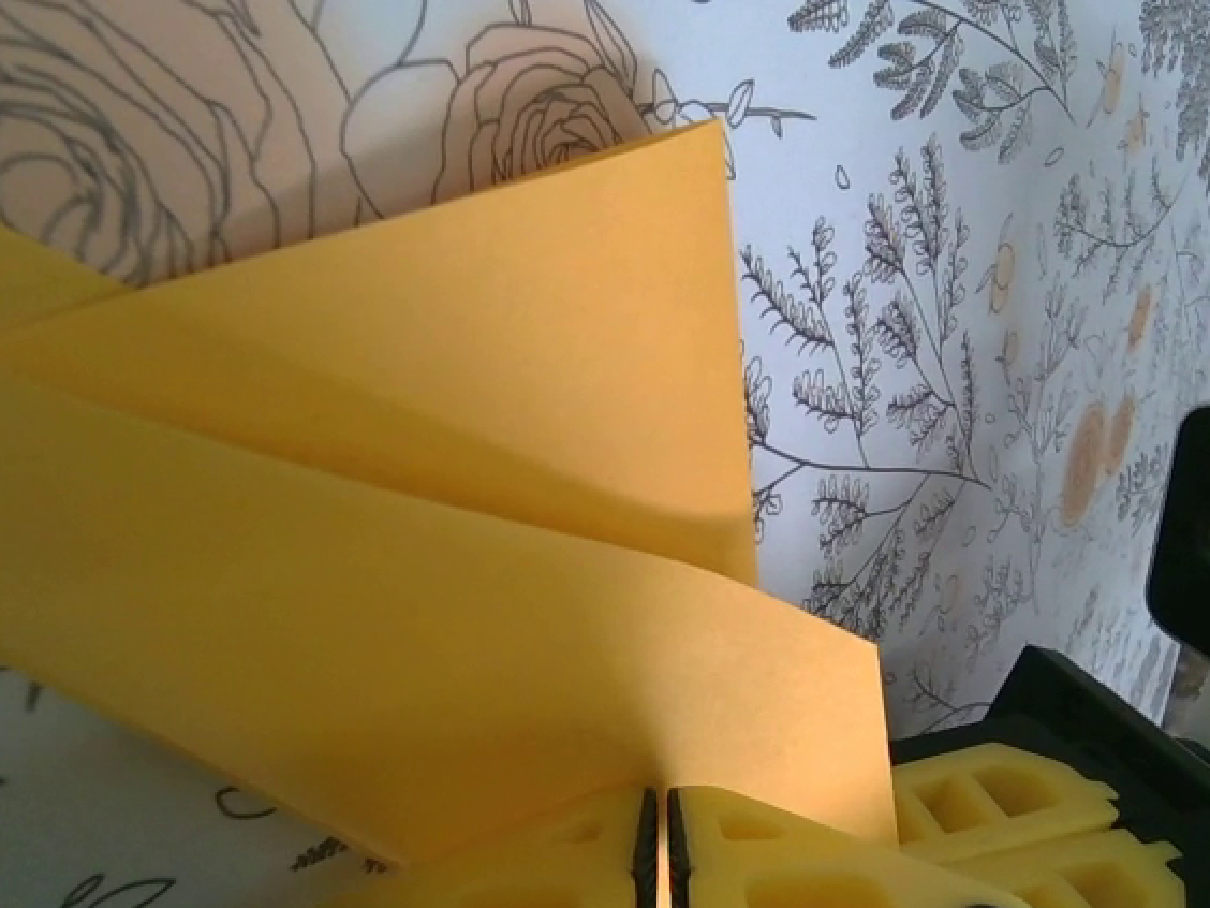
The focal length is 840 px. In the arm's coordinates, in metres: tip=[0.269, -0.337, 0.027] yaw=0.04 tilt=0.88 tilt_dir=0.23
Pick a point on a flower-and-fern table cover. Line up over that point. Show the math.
Flower-and-fern table cover: pixel (1009, 204)
Where the gripper would land: (662, 822)
Offset right in the image ≈ 0.116 m
Offset up in the image ≈ 0.068 m
Image right, in the arm's axes = (cos(yaw), sin(yaw)) = (cos(0.04), sin(0.04)) = (0.999, 0.040)
Image up, in the arm's axes = (-sin(yaw), cos(yaw)) = (-0.040, 0.999)
Move = offset right × image right + offset up × image up = 0.116 × (0.999, 0.040) + 0.068 × (-0.040, 0.999) = (0.113, 0.073) m
Target = tip + move = (0.269, -0.337) + (0.113, 0.073) = (0.382, -0.264) m
Length of the move = √(0.113² + 0.073²) = 0.135 m
Already lined up (within 0.02 m)? 0.135 ≥ 0.02, so no
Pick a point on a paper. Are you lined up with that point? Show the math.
Paper: pixel (404, 664)
Where the gripper would land: (662, 822)
Offset right in the image ≈ -0.027 m
Offset up in the image ≈ 0.029 m
Image right, in the arm's axes = (cos(yaw), sin(yaw)) = (cos(0.04), sin(0.04)) = (0.999, 0.040)
Image up, in the arm's axes = (-sin(yaw), cos(yaw)) = (-0.040, 0.999)
Move = offset right × image right + offset up × image up = -0.027 × (0.999, 0.040) + 0.029 × (-0.040, 0.999) = (-0.028, 0.028) m
Target = tip + move = (0.269, -0.337) + (-0.028, 0.028) = (0.241, -0.309) m
Length of the move = √((-0.028)² + 0.028²) = 0.040 m
Lined up (within 0.02 m)? 0.040 ≥ 0.02, so no
